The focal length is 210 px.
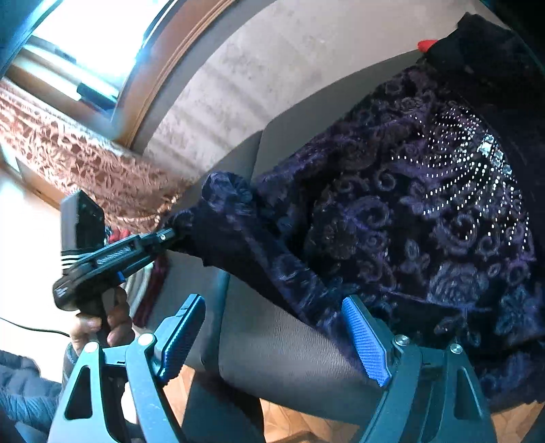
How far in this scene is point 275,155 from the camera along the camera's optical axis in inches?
14.25

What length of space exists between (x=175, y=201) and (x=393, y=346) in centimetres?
87.9

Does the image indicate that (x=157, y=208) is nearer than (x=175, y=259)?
No

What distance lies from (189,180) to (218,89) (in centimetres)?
38.5

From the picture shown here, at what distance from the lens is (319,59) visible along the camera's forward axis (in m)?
0.349

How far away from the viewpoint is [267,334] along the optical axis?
195 millimetres

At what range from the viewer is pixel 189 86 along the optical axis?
17.11 inches

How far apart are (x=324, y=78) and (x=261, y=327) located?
53.1cm

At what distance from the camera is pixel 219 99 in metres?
0.477

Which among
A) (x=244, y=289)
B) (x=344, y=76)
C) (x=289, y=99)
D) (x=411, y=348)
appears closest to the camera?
(x=411, y=348)

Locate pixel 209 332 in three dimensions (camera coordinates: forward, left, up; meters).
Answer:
(0.267, 0.089, -0.133)

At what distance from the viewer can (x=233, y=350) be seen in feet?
0.708

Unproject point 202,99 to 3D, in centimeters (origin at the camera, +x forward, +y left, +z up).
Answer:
(47.7, 19.8, 38.9)

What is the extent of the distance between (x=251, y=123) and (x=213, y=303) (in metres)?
0.493

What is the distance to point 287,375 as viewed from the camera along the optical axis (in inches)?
6.19

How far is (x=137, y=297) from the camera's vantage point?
463 millimetres

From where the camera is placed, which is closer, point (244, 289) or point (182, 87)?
point (244, 289)

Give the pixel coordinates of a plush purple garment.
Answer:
(391, 218)
